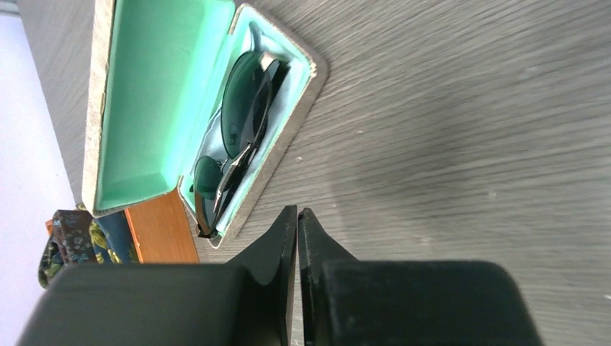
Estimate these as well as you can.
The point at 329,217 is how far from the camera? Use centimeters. Roughly 18.4 cm
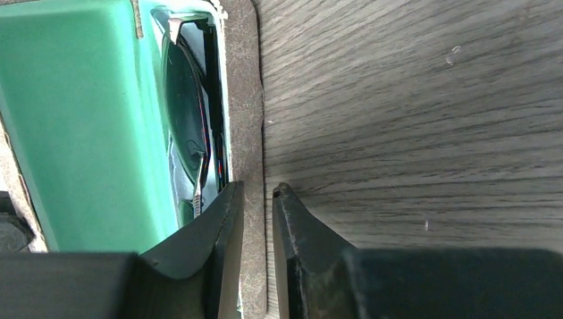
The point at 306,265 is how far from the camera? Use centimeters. Roughly 7.0 cm
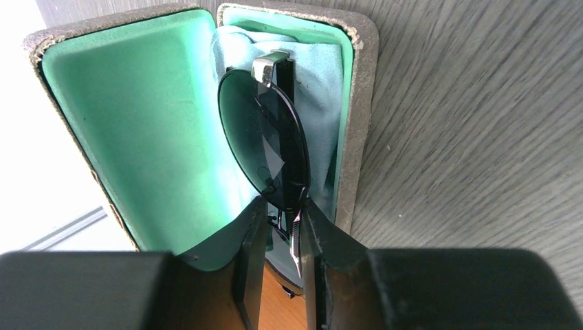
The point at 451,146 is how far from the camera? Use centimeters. Roughly 9.9 cm
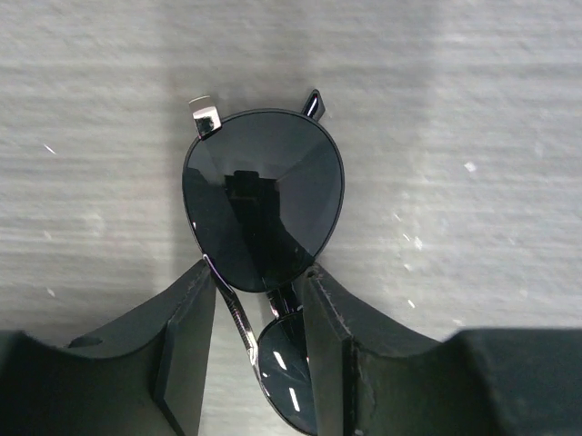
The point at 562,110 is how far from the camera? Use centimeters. Roughly 13.5 cm
